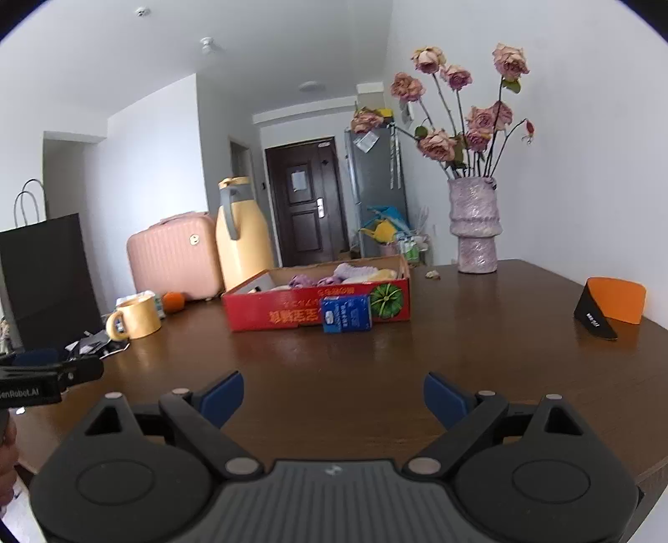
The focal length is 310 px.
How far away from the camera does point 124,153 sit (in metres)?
2.598

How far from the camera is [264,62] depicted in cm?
245.6

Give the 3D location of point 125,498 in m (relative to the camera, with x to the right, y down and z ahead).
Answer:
(-0.038, 0.036, 0.038)

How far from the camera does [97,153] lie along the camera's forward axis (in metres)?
2.603

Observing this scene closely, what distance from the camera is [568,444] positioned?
0.170 feet

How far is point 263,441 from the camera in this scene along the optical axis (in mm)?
255

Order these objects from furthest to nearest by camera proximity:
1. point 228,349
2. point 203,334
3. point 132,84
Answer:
point 132,84, point 203,334, point 228,349

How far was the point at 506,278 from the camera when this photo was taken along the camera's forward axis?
0.631 meters

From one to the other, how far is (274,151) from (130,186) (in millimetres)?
2524

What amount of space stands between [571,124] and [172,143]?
129.02 inches

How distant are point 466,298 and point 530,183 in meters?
0.446

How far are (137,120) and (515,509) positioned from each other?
3.876 metres

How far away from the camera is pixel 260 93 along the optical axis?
10.808ft

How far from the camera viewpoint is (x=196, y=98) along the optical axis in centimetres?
241.0

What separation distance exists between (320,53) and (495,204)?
298.1 centimetres

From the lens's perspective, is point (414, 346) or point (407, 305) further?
point (407, 305)

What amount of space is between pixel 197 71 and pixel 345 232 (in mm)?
3256

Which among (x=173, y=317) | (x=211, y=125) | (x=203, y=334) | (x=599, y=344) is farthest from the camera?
(x=211, y=125)

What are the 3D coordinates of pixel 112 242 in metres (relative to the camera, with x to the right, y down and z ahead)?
(-2.611, -0.695, 2.915)

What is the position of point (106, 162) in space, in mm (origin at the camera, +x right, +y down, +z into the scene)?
(-2697, -1635, 2636)

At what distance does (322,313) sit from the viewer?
472 mm

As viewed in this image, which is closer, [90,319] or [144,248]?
[90,319]

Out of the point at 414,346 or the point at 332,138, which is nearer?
the point at 414,346
